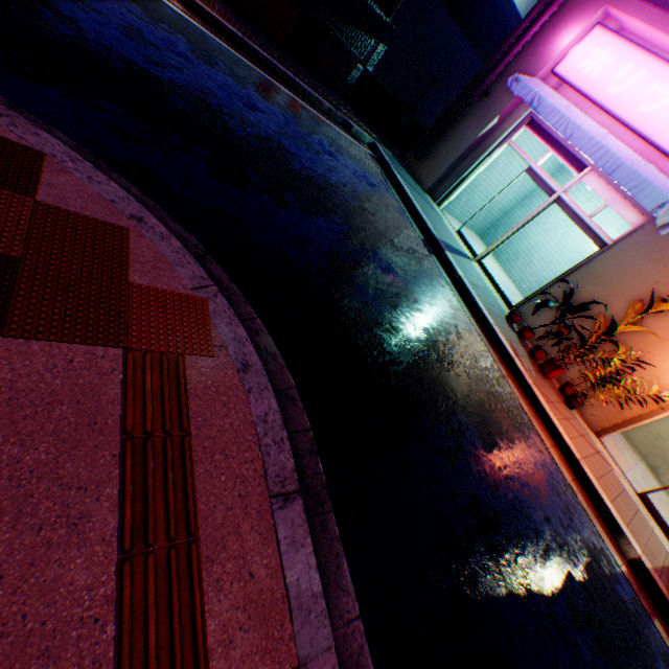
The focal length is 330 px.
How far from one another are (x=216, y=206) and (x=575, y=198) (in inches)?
456

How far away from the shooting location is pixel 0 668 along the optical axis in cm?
104

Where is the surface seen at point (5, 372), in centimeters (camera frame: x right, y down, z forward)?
(-144, 17, 147)

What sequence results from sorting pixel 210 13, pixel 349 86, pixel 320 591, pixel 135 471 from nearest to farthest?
pixel 135 471 < pixel 320 591 < pixel 210 13 < pixel 349 86

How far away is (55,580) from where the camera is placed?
1219 millimetres

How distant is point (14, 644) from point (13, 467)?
0.58 m

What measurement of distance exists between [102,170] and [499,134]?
1023 centimetres

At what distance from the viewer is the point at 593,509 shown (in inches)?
205

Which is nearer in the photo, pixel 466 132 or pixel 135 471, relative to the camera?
pixel 135 471

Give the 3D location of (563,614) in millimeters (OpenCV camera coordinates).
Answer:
(2274, 2771, 3314)

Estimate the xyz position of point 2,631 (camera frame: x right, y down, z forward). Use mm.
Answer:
(-1077, 965, 1086)

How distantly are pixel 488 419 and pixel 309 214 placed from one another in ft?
12.8

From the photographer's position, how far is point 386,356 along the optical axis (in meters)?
3.96

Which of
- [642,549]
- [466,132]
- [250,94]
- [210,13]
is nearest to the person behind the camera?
[642,549]

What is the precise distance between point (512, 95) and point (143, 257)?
1076cm

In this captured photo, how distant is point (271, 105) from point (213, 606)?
25.5 ft

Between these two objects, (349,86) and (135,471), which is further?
(349,86)

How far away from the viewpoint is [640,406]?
246 inches

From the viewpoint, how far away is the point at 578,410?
23.6 ft

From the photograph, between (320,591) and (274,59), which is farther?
(274,59)

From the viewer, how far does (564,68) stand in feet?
26.8

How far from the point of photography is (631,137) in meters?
7.36

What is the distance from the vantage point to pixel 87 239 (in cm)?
209
